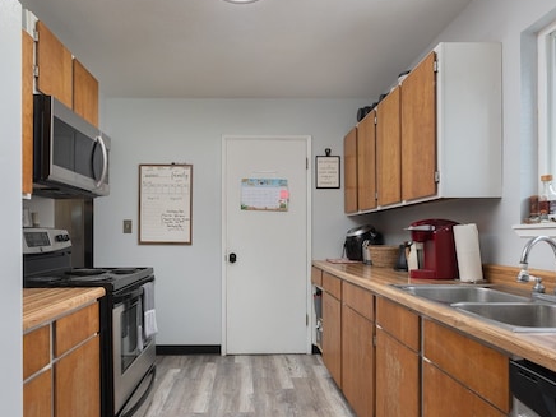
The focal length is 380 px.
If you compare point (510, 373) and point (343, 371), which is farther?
point (343, 371)

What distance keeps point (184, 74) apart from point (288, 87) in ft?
2.97

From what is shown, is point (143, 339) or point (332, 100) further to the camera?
point (332, 100)

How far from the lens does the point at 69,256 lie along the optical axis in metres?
2.28

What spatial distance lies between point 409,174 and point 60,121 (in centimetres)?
183

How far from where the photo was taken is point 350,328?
7.68ft

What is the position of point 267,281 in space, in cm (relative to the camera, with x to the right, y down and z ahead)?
(-11, 69, 356)

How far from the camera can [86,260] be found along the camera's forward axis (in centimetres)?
336

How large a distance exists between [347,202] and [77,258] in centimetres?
248

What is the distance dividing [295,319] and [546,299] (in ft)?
7.71

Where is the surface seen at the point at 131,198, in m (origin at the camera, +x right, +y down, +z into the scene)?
(-1.39, -0.09, 3.52)

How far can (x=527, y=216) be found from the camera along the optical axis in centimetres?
181

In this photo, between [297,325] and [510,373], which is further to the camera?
[297,325]

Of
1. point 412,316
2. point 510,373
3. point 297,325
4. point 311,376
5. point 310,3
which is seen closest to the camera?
point 510,373

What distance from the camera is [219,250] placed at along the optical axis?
11.7 ft

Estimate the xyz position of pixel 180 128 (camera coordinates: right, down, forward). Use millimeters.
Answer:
(-936, -757, 3617)

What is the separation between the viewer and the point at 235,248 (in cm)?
356

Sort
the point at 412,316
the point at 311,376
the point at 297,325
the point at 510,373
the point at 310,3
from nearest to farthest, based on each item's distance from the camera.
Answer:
the point at 510,373 < the point at 412,316 < the point at 310,3 < the point at 311,376 < the point at 297,325

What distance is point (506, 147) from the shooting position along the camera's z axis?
1.92 metres

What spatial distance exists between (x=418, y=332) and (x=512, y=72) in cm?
133

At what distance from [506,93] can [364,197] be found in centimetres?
128

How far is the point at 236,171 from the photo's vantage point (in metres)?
3.62

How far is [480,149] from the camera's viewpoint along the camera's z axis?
1.95 metres
